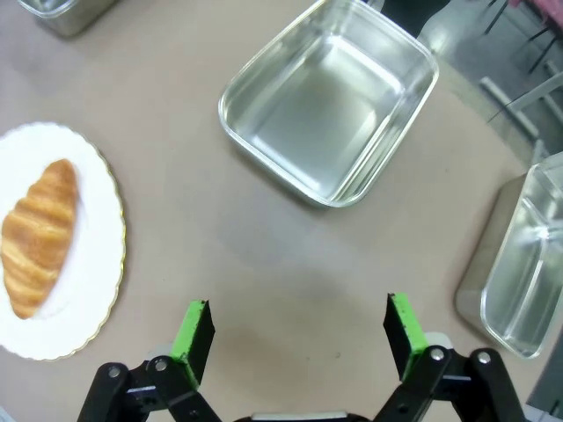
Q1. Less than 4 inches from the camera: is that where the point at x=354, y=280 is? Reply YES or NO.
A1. NO

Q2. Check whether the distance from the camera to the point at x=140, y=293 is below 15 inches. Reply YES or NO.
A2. YES

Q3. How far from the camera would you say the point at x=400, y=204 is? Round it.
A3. About 11 inches

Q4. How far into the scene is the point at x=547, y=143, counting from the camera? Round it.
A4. About 57 inches

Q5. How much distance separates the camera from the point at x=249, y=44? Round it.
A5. About 11 inches

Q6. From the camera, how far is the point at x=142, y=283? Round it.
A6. About 10 inches

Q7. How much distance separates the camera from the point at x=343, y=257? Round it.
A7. About 11 inches

